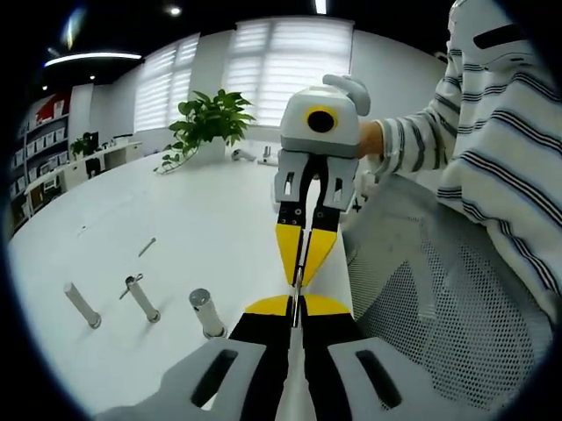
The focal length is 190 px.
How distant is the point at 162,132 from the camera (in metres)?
2.518

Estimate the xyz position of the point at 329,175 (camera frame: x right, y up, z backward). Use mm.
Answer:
(34, 36, -171)

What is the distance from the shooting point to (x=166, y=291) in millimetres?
185

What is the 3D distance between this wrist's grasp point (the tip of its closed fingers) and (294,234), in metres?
0.053

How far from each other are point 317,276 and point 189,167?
723 millimetres

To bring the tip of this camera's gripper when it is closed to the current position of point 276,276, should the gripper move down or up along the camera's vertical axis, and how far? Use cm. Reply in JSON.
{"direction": "down", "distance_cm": 2.8}

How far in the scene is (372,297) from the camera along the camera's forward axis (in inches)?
9.09

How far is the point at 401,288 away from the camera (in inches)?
7.89

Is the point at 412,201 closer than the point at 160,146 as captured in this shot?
Yes

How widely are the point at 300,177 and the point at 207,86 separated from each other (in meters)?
3.038

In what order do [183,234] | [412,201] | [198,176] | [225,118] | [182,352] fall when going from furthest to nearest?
1. [225,118]
2. [198,176]
3. [183,234]
4. [412,201]
5. [182,352]

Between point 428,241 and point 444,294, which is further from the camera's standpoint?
point 428,241

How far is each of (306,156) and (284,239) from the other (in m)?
0.088

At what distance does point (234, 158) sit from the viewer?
2.923 feet

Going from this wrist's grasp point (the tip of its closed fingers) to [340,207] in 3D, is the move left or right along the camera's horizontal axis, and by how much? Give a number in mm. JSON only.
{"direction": "right", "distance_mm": 36}

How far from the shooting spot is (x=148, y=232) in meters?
0.281

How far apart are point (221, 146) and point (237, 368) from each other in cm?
88.4

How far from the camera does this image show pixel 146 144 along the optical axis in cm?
264.5

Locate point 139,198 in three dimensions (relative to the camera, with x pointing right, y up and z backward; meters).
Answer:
(-0.439, 0.045, -0.395)

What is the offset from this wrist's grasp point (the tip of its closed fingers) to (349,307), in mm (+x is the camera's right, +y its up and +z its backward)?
(68, -61, -96)

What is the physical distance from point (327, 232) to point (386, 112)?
250.8cm

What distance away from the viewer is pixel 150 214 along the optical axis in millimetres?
336

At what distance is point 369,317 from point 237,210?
0.341 m

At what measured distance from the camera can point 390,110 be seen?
1.898 metres

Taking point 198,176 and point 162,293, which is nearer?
point 162,293

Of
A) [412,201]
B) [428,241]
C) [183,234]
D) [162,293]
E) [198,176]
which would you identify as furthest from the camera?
[198,176]

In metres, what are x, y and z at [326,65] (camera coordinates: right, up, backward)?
(0.424, 1.946, -1.834)
